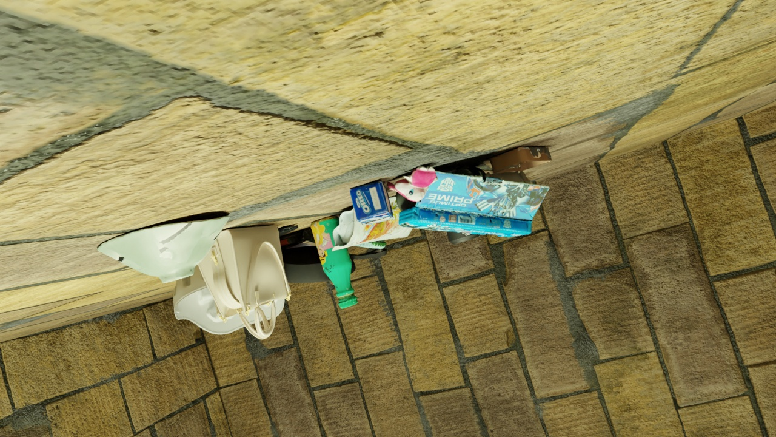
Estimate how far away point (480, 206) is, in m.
1.00
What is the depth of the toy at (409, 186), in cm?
92.2
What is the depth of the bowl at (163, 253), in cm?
74.8
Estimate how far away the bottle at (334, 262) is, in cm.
128.6
